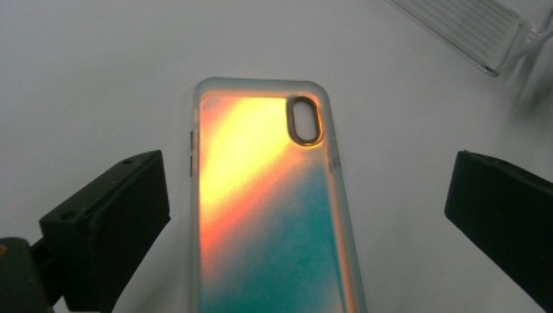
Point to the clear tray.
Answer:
[471, 26]

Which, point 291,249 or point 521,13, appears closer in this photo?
point 291,249

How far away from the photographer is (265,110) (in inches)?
6.35

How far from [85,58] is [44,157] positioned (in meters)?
0.059

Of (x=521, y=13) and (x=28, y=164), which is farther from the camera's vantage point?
(x=521, y=13)

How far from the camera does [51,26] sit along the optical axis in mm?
155

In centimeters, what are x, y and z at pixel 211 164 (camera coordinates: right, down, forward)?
(-3.2, 0.4, 14.2)

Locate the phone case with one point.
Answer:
[266,210]

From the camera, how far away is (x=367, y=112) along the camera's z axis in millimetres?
175

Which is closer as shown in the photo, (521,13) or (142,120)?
(142,120)

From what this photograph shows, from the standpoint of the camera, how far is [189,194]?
134 mm

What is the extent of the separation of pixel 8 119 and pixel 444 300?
226mm

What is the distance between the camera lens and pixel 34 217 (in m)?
0.117

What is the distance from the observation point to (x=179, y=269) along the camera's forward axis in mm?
120

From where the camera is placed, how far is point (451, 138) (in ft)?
0.595

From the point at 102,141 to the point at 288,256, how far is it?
0.105 m

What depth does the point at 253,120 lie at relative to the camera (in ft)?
0.516

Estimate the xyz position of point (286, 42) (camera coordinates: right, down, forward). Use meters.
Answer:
(0.006, -0.075, 0.185)

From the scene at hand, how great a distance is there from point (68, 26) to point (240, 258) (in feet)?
0.520
